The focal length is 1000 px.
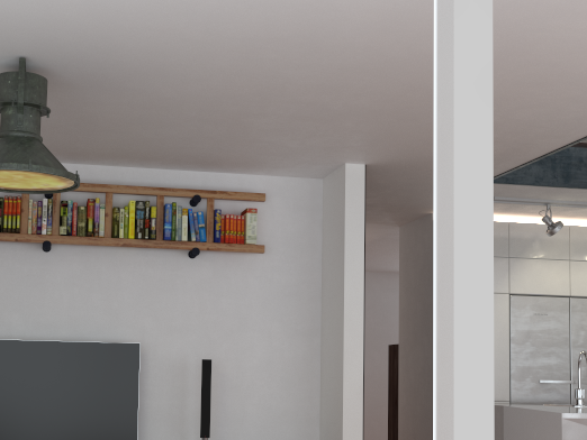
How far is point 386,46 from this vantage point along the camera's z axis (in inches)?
176

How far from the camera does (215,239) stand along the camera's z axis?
6.85m

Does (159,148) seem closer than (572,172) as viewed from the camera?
Yes

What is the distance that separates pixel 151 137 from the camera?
611 centimetres

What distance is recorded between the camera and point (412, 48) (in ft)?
14.8

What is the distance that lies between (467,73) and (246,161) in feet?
15.3

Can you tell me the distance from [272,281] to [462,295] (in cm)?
507

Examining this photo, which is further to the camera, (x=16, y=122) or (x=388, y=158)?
(x=388, y=158)

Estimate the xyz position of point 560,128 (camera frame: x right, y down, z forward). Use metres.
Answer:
(1.52, -0.52, 5.84)

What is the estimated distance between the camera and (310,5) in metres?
3.99

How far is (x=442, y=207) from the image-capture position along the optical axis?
6.96ft

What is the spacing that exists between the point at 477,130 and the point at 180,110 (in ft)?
11.7

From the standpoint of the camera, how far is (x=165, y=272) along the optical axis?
689 cm

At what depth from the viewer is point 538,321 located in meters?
8.62

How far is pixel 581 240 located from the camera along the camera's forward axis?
8833 millimetres

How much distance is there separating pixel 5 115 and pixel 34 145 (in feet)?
0.70

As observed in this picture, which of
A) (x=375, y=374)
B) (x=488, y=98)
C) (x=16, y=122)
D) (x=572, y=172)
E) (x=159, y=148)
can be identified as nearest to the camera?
(x=488, y=98)

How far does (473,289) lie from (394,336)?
11199 mm

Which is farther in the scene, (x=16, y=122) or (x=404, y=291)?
(x=404, y=291)

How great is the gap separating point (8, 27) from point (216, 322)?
3.18m

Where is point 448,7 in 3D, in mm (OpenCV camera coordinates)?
(323, -446, 2161)

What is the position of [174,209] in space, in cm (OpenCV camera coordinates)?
(-81, -7, 680)

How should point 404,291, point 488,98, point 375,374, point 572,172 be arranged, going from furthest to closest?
point 375,374
point 404,291
point 572,172
point 488,98
